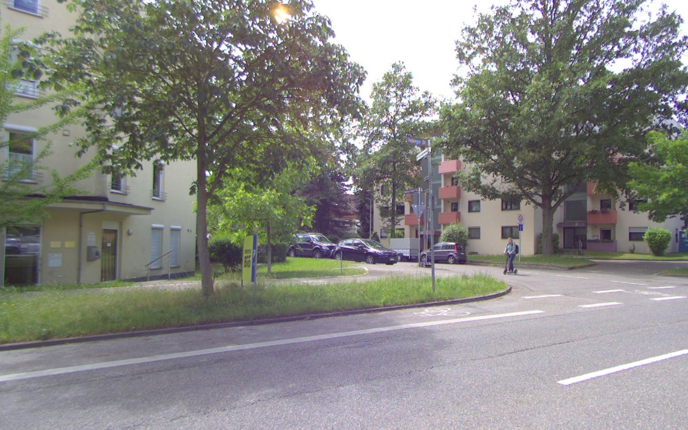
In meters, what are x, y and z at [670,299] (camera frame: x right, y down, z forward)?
(8.59, 2.13, 10.63)

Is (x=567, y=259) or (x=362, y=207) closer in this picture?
(x=567, y=259)

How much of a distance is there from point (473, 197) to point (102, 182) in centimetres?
3581

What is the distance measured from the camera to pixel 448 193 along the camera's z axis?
4428 cm

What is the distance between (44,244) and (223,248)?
8012 millimetres

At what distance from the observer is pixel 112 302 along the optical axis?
304 inches

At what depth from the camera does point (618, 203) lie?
38.2 m

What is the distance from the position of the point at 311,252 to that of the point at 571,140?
17.1 meters

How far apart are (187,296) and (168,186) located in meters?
14.4

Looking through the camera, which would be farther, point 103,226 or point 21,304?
point 103,226

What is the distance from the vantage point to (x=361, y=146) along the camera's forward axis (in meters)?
38.0

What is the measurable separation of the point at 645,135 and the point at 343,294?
20.7 m

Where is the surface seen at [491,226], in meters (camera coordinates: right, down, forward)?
(14.89, 1.11, 41.18)

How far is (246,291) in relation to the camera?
8.88 m

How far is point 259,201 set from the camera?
46.3ft

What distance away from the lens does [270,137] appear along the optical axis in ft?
33.0

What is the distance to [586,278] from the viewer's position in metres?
15.8

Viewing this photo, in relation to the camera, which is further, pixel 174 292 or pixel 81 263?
pixel 81 263

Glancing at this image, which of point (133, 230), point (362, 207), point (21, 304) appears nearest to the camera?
point (21, 304)

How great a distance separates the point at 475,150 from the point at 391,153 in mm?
7586

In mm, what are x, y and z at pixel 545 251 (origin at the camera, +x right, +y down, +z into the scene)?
(15103, 2631, 30567)

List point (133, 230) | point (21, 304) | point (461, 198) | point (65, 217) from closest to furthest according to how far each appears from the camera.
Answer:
point (21, 304) < point (65, 217) < point (133, 230) < point (461, 198)

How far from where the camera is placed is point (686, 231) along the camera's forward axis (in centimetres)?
3260
